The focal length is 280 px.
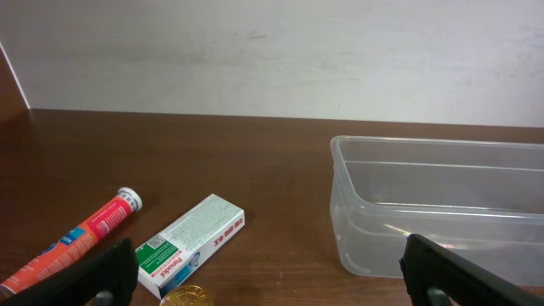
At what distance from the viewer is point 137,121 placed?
1.963ft

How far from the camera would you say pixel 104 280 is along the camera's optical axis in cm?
7.7

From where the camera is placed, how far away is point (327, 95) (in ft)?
2.01

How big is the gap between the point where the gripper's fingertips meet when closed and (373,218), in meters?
0.16

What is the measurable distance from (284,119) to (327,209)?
30.1cm

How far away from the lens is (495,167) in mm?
343

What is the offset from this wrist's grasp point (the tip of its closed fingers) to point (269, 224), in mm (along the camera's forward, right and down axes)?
(247, -4, 54)

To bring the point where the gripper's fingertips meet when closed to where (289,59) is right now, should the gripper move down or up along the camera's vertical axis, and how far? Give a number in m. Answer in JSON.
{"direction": "up", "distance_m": 0.229}

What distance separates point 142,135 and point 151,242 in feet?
1.05

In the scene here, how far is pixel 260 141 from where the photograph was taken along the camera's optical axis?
0.53 m

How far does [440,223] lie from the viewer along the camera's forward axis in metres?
0.23

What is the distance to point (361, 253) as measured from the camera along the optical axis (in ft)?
0.86

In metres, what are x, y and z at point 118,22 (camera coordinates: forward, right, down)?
(0.545, -0.309, -0.262)

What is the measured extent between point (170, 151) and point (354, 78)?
0.40 m

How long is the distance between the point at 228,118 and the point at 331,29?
0.28 meters

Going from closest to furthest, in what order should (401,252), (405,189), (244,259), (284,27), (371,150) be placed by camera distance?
(401,252) < (244,259) < (371,150) < (405,189) < (284,27)

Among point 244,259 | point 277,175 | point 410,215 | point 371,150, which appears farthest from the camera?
point 277,175

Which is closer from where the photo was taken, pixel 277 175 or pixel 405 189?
pixel 405 189

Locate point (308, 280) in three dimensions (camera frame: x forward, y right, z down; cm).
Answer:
(27.8, 3.5, 12.8)

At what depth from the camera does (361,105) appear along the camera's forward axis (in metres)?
0.62

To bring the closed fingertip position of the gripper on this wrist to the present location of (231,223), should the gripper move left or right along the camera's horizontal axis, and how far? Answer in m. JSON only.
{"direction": "left", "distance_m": 0.046}

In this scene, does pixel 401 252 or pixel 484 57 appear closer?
pixel 401 252

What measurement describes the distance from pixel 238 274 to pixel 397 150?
0.768ft

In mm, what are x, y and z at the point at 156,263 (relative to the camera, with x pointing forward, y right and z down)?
(258, -109, 103)

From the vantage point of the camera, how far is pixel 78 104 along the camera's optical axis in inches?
25.01

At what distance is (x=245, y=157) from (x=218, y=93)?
0.21 metres
